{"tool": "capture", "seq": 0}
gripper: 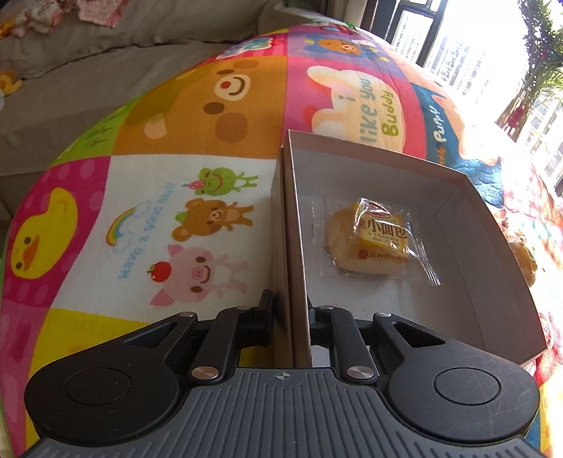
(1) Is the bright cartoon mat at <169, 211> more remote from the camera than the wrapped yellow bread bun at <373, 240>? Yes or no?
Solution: Yes.
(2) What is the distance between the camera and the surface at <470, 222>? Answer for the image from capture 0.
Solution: Roughly 0.207 m.
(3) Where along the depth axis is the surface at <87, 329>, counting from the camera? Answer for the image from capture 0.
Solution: Roughly 0.139 m.
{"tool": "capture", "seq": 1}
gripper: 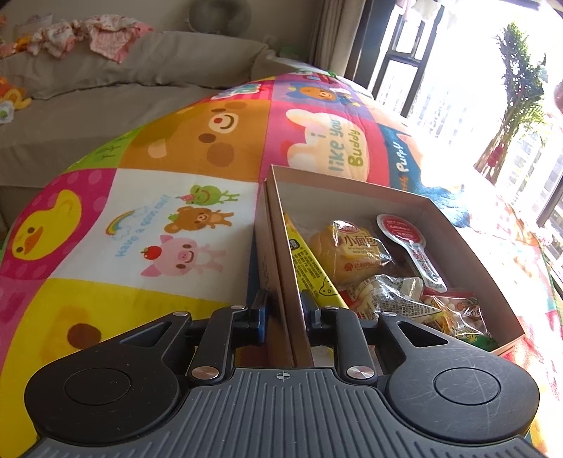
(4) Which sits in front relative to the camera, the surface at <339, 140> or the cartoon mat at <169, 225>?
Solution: The cartoon mat at <169, 225>.
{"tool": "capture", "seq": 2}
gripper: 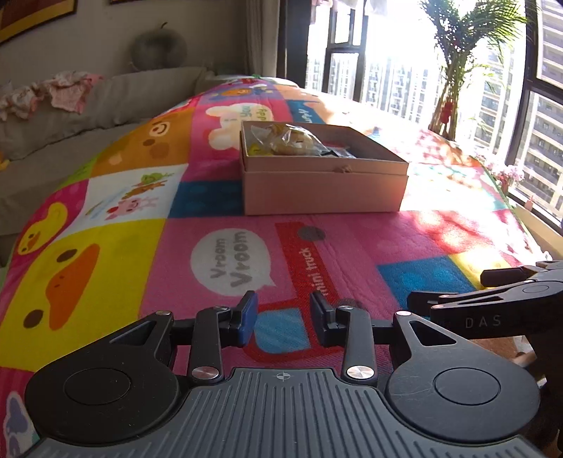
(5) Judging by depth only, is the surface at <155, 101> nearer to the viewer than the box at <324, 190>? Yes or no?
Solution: No.
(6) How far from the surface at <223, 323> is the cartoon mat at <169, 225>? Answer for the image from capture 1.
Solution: Roughly 0.191 m.
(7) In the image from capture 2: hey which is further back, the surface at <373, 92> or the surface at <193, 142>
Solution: The surface at <373, 92>.
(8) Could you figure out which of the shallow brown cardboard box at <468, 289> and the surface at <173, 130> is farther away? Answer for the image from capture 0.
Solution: The surface at <173, 130>.
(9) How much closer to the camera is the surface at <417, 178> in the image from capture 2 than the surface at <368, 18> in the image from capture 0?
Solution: 0.308 m.
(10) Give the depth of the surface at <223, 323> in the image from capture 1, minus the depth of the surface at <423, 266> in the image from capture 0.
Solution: -0.124 m.
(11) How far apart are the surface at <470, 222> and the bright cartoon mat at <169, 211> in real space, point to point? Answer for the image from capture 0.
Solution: Roughly 0.283 m.
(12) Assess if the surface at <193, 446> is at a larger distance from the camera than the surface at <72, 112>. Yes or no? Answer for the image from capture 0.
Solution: No.
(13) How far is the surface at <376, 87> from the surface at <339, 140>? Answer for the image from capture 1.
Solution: Roughly 3.486 m.
